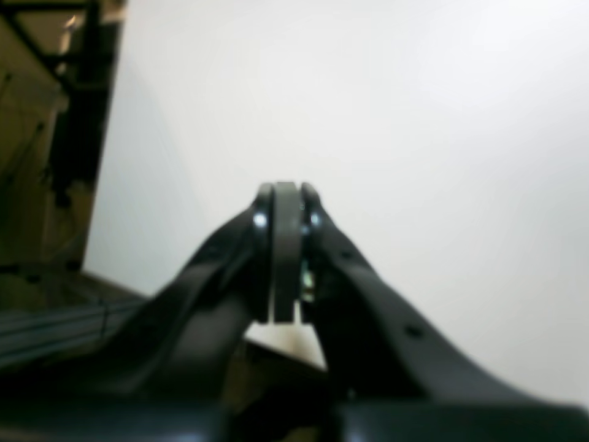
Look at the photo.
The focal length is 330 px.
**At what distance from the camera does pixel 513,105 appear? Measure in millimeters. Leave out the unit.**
158

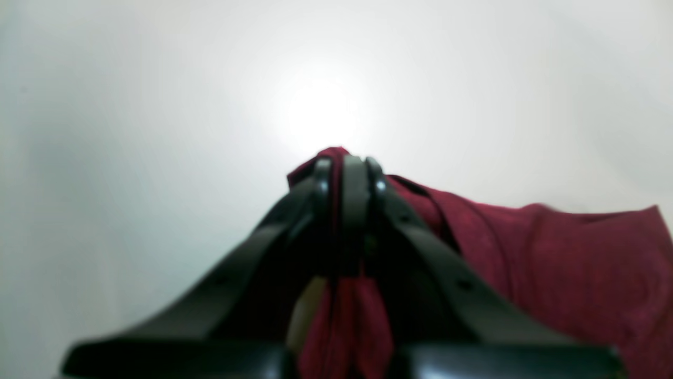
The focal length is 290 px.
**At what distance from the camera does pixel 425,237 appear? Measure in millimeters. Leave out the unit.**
80

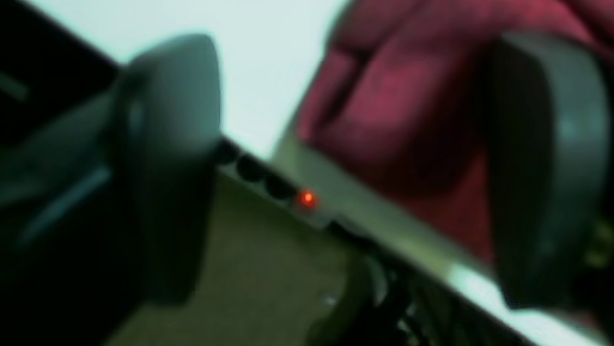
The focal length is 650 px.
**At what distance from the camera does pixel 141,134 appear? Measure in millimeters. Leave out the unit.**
83

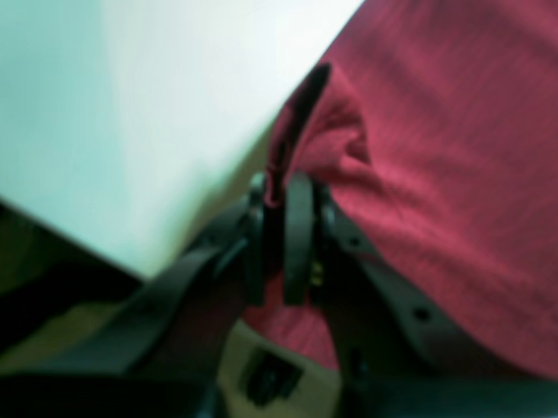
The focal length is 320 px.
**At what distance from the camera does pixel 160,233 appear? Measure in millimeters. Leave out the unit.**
190

